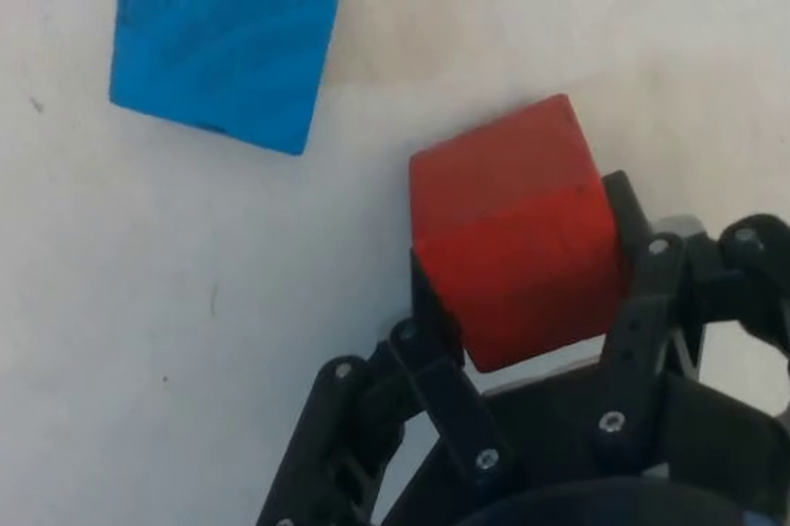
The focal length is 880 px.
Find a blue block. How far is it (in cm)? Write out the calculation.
Location: (223, 65)
Edge pixels: (116, 32), (319, 78)
Size in pixels = √((319 − 116)² + (78 − 32)²) = 208 px
Physical size ≈ 4.7 cm
Depth = focal length × physical size ÷ size in pixels = 880 × 4.7 ÷ 208 = 19.9 cm
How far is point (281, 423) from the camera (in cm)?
35.3
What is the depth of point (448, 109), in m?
0.271
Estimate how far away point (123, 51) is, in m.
0.208
